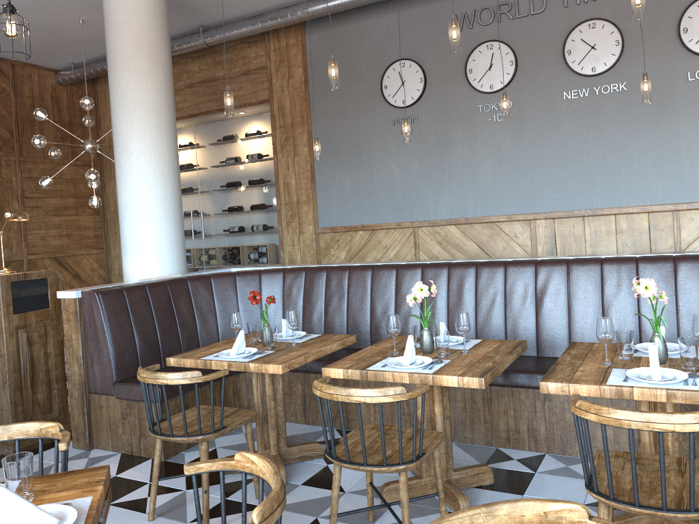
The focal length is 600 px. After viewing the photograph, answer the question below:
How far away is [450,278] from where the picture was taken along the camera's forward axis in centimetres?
450

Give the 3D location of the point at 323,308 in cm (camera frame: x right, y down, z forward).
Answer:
(-22, 59, 499)

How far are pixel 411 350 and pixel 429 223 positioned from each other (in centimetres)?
390

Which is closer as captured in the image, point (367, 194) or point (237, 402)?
point (237, 402)

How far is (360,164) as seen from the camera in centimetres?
730

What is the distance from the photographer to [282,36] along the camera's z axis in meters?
7.75

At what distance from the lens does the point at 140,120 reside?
5.60 metres

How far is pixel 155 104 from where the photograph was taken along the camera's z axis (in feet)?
18.6

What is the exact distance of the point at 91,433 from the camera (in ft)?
14.3

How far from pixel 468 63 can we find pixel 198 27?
3.41 meters

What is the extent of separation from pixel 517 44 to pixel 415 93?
3.99 feet

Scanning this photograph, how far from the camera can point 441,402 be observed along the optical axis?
3189mm

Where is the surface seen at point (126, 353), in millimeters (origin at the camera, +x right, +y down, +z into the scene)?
(-1592, 840, 4320)

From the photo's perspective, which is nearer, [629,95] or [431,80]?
[629,95]

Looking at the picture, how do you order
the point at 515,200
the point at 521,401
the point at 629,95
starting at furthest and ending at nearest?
the point at 515,200 → the point at 629,95 → the point at 521,401

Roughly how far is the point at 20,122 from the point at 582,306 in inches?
307

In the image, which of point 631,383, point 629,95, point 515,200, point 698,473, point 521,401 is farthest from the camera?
point 515,200

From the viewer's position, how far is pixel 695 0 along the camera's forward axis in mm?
5515

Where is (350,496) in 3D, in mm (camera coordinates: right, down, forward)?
(6, 1427, 3317)

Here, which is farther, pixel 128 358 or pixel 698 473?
pixel 128 358

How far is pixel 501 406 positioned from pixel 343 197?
13.3 feet

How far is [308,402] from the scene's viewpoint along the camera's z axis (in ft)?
14.9

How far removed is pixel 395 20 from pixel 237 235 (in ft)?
11.4
